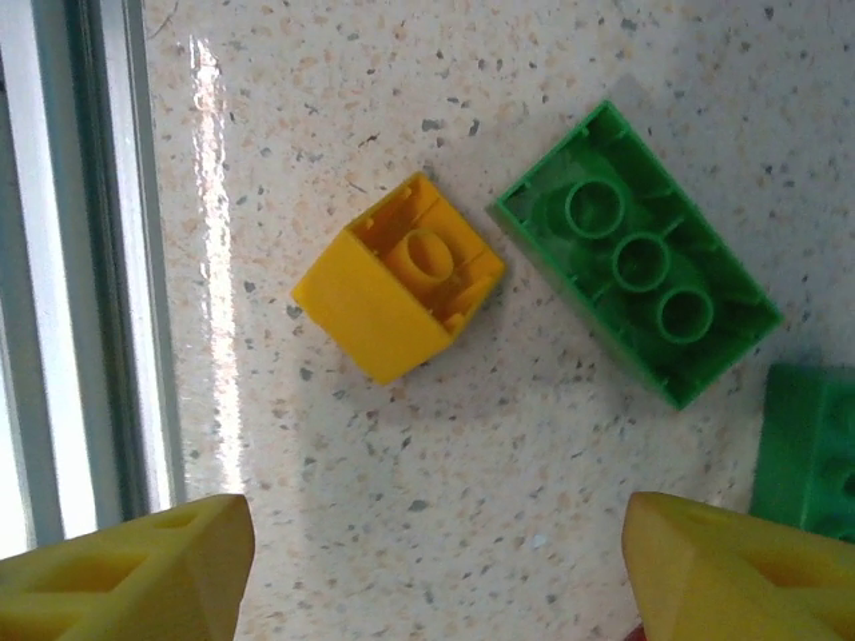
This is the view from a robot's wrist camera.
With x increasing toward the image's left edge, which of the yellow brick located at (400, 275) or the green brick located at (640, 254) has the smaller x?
the green brick
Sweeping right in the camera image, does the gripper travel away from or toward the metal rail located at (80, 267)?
away from
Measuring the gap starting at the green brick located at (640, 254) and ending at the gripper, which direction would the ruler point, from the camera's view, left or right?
left
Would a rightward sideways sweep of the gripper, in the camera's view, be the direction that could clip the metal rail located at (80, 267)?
no
